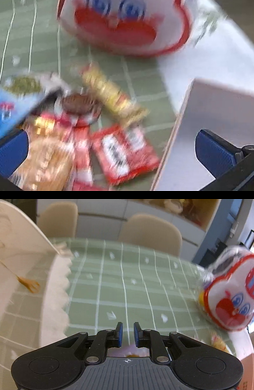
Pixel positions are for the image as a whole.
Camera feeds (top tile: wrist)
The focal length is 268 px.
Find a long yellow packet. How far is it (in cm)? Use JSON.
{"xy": [113, 97], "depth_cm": 33.5}
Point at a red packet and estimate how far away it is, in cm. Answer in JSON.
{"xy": [125, 154], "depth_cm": 29.4}
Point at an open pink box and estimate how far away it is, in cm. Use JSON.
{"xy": [247, 113], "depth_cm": 27.5}
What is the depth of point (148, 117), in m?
0.33
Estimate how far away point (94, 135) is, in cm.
31.4
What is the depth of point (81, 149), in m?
0.30
